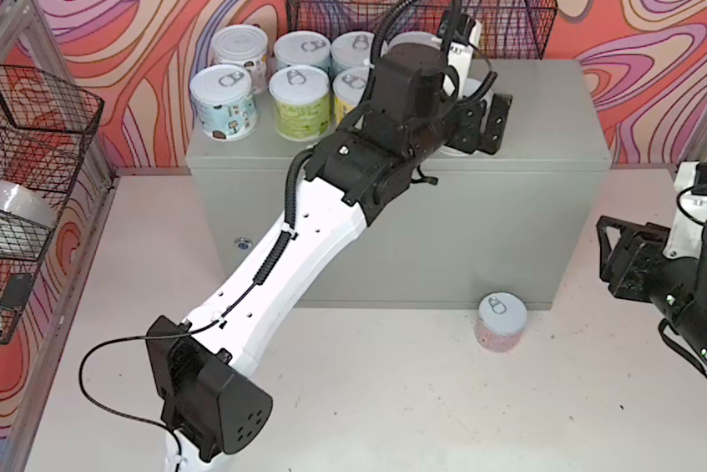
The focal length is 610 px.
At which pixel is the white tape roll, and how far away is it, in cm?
(1, 215), 70.8 cm
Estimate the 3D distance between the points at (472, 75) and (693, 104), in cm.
73.0
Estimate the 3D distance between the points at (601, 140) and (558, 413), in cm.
41.3
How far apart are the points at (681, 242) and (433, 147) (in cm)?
25.7
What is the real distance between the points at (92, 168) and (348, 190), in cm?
86.0
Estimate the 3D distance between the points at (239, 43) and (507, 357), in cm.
62.0
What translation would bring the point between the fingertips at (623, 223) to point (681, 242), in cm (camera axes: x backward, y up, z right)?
9.4, -1.9, 1.5
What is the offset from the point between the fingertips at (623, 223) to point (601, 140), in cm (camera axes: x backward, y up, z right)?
-11.6, 10.7, 1.9
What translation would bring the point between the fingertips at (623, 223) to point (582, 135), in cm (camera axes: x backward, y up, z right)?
-12.0, 11.4, -0.4
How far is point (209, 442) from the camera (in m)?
0.54
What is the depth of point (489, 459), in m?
0.88
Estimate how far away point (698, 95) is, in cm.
116.1
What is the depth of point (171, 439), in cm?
57.2
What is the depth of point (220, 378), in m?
0.49
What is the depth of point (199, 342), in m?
0.50
